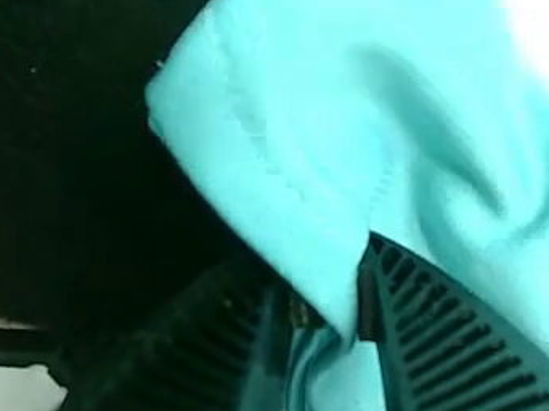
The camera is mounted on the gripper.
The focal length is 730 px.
The scene depth at the spot at (378, 309) is 12 centimeters.
The scene depth at the spot at (37, 56) is 15 centimeters.
The scene depth at the spot at (114, 28) is 15 centimeters.
The scene depth at the spot at (122, 137) is 16 centimeters.
